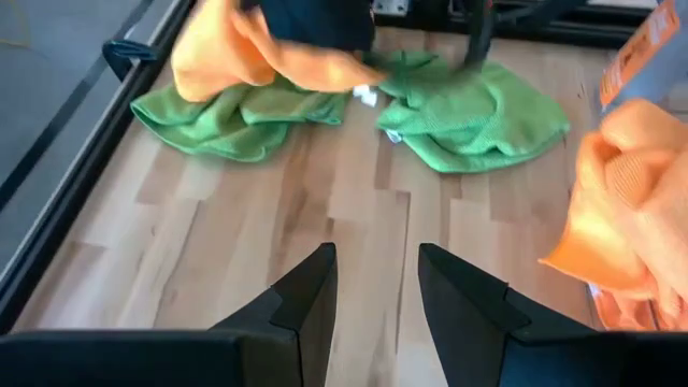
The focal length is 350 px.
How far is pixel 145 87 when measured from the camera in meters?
0.461

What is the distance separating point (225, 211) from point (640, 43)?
50.3cm

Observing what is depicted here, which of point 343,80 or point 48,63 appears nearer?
point 343,80

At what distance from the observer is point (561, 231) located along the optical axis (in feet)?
1.214

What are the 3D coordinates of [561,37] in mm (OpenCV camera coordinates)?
(314, -234, 504)

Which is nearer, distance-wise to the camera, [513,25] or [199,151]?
[199,151]

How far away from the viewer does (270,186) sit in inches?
15.69

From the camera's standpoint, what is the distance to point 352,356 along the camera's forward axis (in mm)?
316

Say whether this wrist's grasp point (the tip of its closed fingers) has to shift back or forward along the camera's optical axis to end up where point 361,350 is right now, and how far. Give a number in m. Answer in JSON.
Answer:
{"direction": "forward", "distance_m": 0.208}

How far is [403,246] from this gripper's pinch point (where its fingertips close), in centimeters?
26.1

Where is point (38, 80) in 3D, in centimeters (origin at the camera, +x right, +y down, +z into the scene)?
(-151.6, -57.5, 169.2)

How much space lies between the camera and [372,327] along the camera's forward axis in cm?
32.7

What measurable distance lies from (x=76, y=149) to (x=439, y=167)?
1.673 metres

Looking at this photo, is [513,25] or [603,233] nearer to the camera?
[603,233]

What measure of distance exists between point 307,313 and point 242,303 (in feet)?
0.985

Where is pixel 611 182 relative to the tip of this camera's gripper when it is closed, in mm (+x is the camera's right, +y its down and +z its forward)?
(188, -30, 149)

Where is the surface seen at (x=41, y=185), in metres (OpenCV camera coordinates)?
(-1.236, -0.048, 1.392)

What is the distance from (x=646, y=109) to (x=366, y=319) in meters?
0.298

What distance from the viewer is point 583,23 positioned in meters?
0.511

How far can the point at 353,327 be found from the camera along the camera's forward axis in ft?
1.073

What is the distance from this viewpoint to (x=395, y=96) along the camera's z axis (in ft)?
1.510

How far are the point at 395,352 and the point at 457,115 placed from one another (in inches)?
10.15

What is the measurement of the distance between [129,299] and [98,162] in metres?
0.173

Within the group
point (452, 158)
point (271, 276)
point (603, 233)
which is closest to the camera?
point (603, 233)

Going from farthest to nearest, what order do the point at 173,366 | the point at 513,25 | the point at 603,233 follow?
the point at 513,25 → the point at 603,233 → the point at 173,366

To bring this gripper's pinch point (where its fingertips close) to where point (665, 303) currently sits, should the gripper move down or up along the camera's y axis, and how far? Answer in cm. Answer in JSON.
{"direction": "down", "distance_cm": 5.6}

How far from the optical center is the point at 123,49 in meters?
0.463
